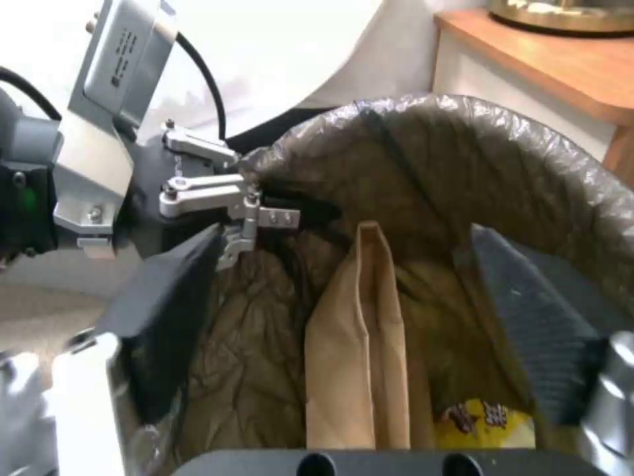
[request] Quick one: depth of the spot at pixel x=343, y=80 in cm? A rough figure will do. Reply in plain English.
[reply] The distance from the camera to the spot at pixel x=343, y=80 comes out to 59 cm.
[request] the depth at the spot at pixel x=591, y=107 in cm? A rough figure will do. Reply in plain English.
[reply] From where the picture was taken, the spot at pixel x=591, y=107 is about 29 cm away.
[request] Compute the depth of the spot at pixel x=218, y=55 in camera coordinates. Report lengths in cm. A rough figure will do. Reply in plain English.
[reply] The range from the camera to the spot at pixel x=218, y=55 is 51 cm.
[request] Depth of the spot at pixel x=349, y=61 from the viewer in cm? A rough figure will do. Reply in plain English.
[reply] Seen from the camera, the spot at pixel x=349, y=61 lies at a depth of 57 cm.
[request] Tell me how far it is between the spot at pixel x=343, y=80 and the spot at pixel x=337, y=57. Report lengths in cm. A rough figure will do. Reply in plain English.
[reply] The distance separating the spot at pixel x=343, y=80 and the spot at pixel x=337, y=57 is roughly 8 cm.
[request] What's the camera depth reading for the spot at pixel x=337, y=57 in cm? A rough figure will do. Reply in plain English.
[reply] The camera sees the spot at pixel x=337, y=57 at a depth of 51 cm.
[request] Are the camera and the spot at pixel x=49, y=53 less than 100 cm apart? Answer yes or no.
[reply] yes
